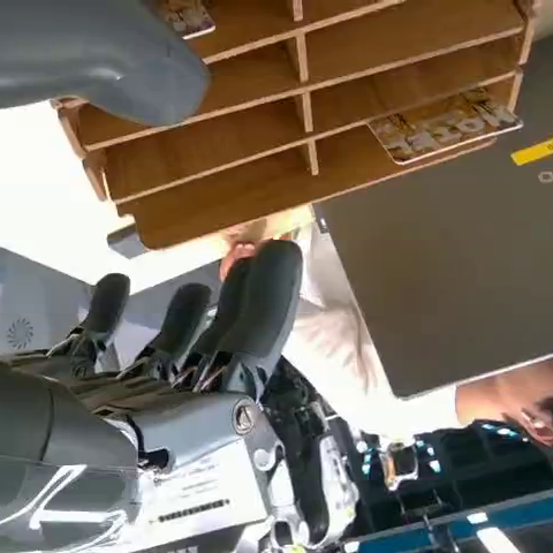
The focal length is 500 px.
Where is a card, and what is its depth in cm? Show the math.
Position in the image: (421, 133)
Edges: (383, 144), (505, 106)
Apparent size = √((505 − 383)² + (144 − 106)²) = 128 px
Real size ≈ 5.4 cm
Distance from the camera = focal length × real size ÷ apparent size = 500 × 5.4 ÷ 128 = 21.1 cm
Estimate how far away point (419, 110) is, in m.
0.227
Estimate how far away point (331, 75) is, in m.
0.210
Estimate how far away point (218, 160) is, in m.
0.230
